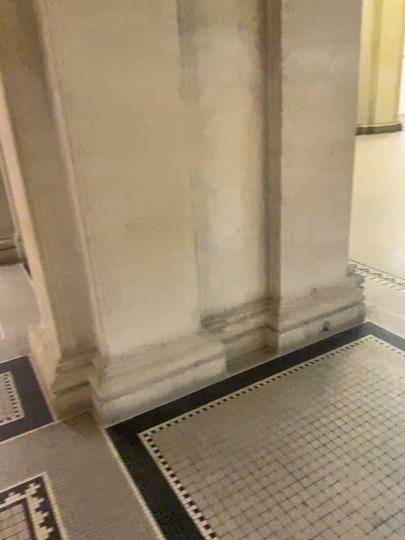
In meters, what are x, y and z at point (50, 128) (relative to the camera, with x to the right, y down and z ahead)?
(-0.63, -0.57, 1.88)

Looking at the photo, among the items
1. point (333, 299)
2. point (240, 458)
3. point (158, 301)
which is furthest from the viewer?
point (333, 299)

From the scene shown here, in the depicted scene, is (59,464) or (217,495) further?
(59,464)

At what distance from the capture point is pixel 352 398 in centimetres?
224

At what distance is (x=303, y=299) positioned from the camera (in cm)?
276

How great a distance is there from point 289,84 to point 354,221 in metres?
2.80

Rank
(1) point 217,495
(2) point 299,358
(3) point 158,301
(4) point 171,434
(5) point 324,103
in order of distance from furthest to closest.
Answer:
(2) point 299,358 → (5) point 324,103 → (3) point 158,301 → (4) point 171,434 → (1) point 217,495

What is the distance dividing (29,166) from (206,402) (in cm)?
142

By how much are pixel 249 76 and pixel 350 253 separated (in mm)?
2376

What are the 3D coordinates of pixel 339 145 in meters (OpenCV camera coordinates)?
(0.79, -0.68, 2.56)

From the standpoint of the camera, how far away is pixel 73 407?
2.27 m

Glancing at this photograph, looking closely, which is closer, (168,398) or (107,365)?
(107,365)

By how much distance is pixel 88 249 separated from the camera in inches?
79.3

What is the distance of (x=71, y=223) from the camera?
1.99 metres

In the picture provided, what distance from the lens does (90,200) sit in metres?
1.94

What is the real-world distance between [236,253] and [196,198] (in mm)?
429

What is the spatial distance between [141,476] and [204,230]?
4.02 ft

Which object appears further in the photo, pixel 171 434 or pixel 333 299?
pixel 333 299

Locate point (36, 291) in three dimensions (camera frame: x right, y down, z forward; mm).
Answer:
(-809, 132, 2189)

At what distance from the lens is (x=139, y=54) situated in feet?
6.06

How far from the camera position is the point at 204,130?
2221 millimetres

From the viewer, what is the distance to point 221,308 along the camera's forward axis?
8.56 feet

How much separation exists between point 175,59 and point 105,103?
0.38 m
